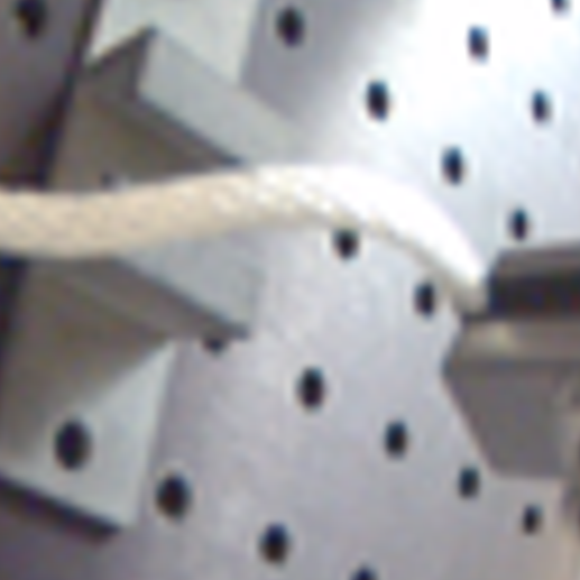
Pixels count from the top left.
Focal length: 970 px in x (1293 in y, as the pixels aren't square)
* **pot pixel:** Not in the image.
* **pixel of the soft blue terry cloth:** Soft blue terry cloth not found.
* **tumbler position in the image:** No tumbler in this image.
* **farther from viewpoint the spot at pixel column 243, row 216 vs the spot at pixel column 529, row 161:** The spot at pixel column 529, row 161.
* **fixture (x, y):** column 142, row 225
